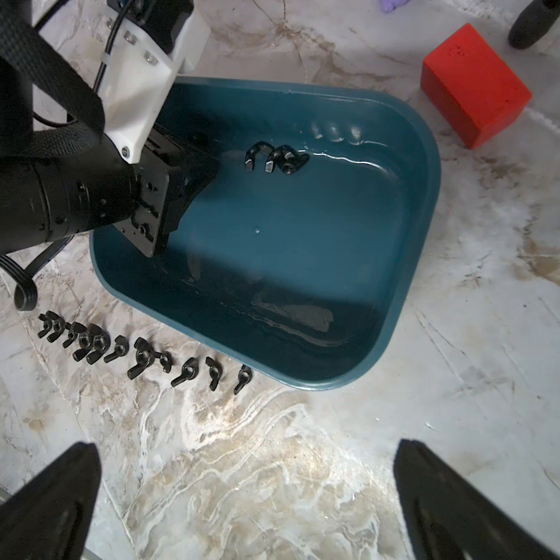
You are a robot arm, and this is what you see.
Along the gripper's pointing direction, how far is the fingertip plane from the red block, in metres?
0.150
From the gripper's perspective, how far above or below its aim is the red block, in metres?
up 0.099
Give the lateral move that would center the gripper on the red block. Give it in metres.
right 0.131
